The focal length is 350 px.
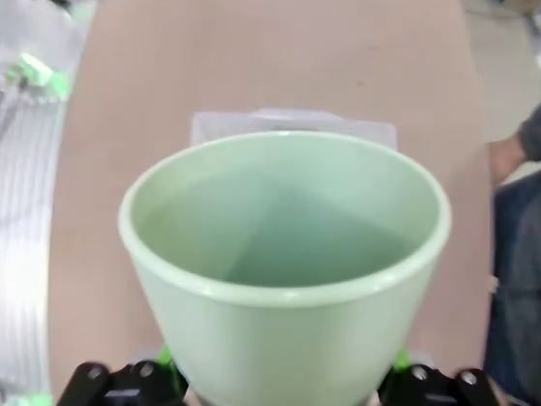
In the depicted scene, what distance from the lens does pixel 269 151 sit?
120mm

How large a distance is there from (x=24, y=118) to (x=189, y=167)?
70.2cm

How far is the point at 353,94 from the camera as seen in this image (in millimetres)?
433

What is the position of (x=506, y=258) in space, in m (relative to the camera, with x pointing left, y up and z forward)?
(-0.322, -0.073, 0.398)

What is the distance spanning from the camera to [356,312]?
0.06 m

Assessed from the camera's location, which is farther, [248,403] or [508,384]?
[508,384]

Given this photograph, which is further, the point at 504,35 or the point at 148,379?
the point at 504,35

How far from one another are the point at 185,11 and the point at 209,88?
0.486ft

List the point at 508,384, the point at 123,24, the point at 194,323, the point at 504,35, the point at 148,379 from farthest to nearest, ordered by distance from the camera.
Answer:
1. the point at 504,35
2. the point at 123,24
3. the point at 508,384
4. the point at 148,379
5. the point at 194,323

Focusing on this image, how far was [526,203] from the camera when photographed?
1.268 feet

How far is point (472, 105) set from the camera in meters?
0.43

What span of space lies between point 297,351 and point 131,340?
400 millimetres

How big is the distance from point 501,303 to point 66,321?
588 millimetres

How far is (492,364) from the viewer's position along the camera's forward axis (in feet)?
1.31

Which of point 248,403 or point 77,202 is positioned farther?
point 77,202

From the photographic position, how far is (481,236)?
399mm

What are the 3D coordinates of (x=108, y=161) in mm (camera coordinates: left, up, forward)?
(213, 56, 428)

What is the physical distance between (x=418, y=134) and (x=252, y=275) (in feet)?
1.20

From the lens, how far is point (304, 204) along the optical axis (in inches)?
4.96

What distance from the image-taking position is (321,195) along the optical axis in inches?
4.80

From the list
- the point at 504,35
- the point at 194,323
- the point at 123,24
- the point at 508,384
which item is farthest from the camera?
the point at 504,35

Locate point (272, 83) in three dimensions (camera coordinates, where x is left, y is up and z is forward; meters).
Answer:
(-0.003, 0.155, 0.438)

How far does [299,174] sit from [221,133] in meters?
0.26
